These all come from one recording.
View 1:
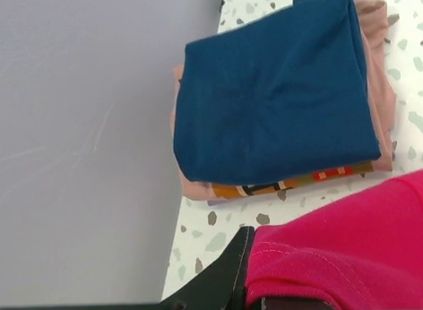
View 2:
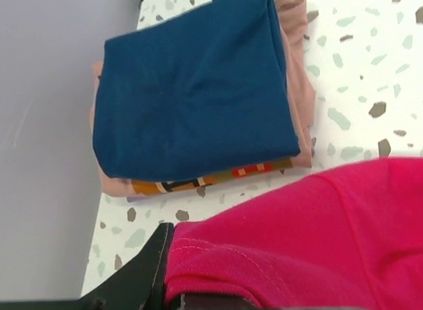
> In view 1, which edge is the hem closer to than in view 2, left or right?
Right.
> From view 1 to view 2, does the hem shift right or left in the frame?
Left.
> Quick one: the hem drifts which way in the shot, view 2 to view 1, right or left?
Right.
